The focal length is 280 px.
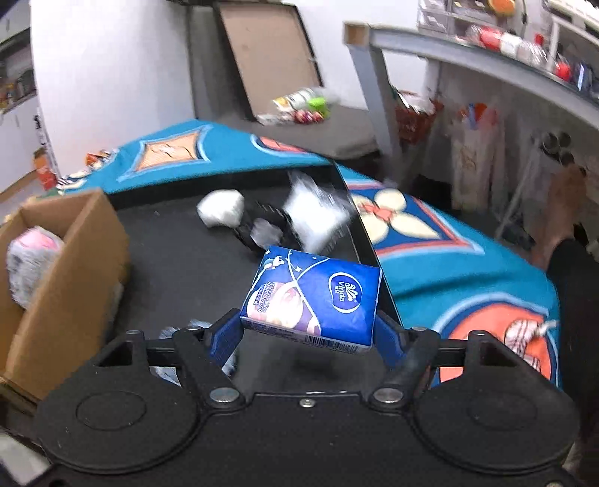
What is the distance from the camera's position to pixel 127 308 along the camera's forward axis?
0.737 feet

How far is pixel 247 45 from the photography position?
66.1 cm

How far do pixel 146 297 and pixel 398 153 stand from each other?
57.3cm

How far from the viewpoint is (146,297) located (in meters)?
0.236

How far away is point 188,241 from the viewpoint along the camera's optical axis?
0.294 metres

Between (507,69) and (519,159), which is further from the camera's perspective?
(519,159)

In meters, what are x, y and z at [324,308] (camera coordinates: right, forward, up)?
(0.007, 0.121, -0.027)

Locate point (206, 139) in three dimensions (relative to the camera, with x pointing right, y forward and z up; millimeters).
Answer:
(-207, 516, 218)

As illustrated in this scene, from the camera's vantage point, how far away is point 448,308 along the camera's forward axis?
0.761 ft

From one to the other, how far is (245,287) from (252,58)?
740 mm

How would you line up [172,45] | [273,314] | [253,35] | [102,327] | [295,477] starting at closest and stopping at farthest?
[295,477], [273,314], [102,327], [253,35], [172,45]

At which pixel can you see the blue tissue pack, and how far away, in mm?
(313, 298), 123 mm

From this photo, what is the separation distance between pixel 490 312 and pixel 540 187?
0.597 metres

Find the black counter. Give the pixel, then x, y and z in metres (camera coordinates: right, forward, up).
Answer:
(180, 270), at (-0.130, 0.263, -0.024)

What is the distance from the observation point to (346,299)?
0.402 feet

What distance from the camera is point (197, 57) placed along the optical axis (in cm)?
122.4

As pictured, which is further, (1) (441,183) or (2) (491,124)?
(1) (441,183)

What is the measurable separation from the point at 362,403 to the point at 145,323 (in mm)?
228

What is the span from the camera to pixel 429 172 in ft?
2.561
